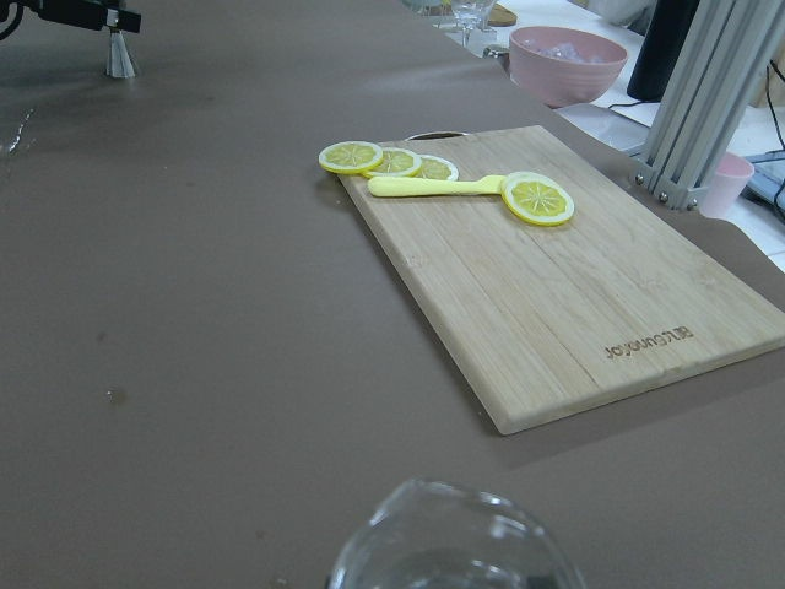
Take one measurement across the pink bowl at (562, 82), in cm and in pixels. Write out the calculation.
Physical size ≈ 17.5 cm
Opposite edges: (509, 63), (619, 72)
Size in pixels = √((619 - 509)² + (72 - 63)²) = 110 px
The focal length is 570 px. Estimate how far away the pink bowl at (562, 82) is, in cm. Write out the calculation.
Depth = focal length · physical size / size in pixels = 570 · 17.5 / 110 = 90.7 cm
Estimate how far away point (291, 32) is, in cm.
84.5
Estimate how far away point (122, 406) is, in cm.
31.5
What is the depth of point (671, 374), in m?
0.35
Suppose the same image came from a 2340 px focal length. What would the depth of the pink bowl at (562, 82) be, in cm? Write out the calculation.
Depth = focal length · physical size / size in pixels = 2340 · 17.5 / 110 = 372.3 cm
